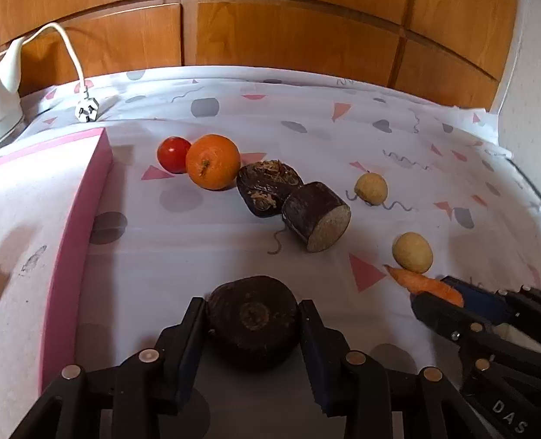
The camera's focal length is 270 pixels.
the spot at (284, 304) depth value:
10.7 cm
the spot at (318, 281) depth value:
14.6 cm
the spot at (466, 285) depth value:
13.4 cm
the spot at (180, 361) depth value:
7.2 cm
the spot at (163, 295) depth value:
12.3 cm
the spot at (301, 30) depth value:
36.7 cm
